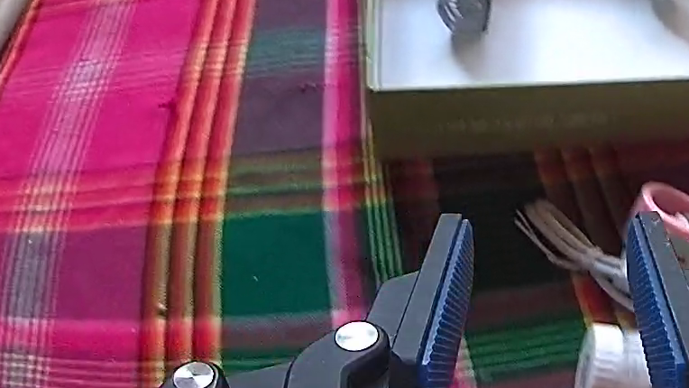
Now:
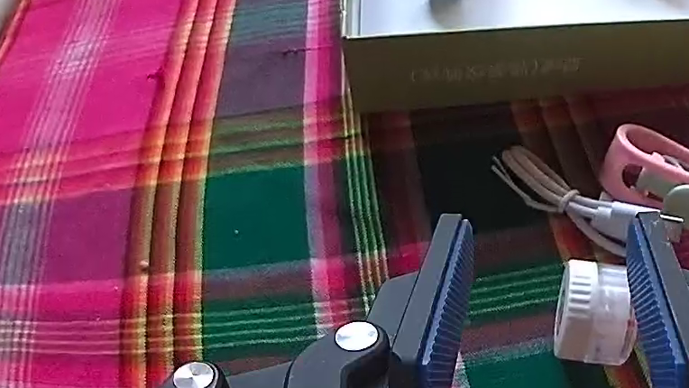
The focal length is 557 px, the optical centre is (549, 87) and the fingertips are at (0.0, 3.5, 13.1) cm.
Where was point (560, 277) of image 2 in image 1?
[582, 337]
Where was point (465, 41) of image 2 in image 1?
[494, 94]
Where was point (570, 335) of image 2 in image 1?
out of view
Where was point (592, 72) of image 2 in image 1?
[618, 124]
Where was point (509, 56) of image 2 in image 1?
[535, 108]
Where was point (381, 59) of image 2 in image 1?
[406, 109]
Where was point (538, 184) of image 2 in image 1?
[561, 240]
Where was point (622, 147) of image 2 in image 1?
[648, 210]
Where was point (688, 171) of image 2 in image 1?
out of view
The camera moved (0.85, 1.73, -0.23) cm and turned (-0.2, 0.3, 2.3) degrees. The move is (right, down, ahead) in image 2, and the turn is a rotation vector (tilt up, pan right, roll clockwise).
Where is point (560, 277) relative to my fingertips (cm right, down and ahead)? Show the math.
In image 1: (582, 337)
Lens distortion: too large to triangulate
Depth ≈ 16.1 cm
Right of the camera ≈ 0.3 cm
Down from the camera ≈ 5.7 cm
Offset = (right, down, depth) - fingertips = (0.3, 5.7, 16.1) - (0.0, 3.5, 13.1) = (0.3, 2.2, 3.0) cm
Would closing now pinch that exact spot? no
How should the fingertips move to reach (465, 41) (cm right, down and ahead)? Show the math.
In image 1: (494, 94)
Lens distortion: small
Without the rotation = (494, 94) rotated by (0.2, -0.3, -2.3) degrees = (491, 94)
Disparity in y = 94 - 41 = 53 px
Pixels from centre = 94 - 87 = 7 px
Depth = (focal length * move down - pixels from centre * move ahead) / disparity = (557 * 1.73 - 7 * (-0.23)) / 53 = (963.61 - (-1.61)) / 53 = 965.22 / 53 = 18.2 cm
Right of the camera = (x - centre x) * depth / focal length = (465 - 549) * 18.2 / 557 = -2.7 cm
Down from the camera = (y - centre y) * depth / focal length = (41 - 87) * 18.2 / 557 = -1.5 cm
Offset = (right, down, depth) - fingertips = (-2.7, -1.5, 18.2) - (0.0, 3.5, 13.1) = (-2.7, -5.0, 5.1) cm
Would closing now pinch that exact spot? no
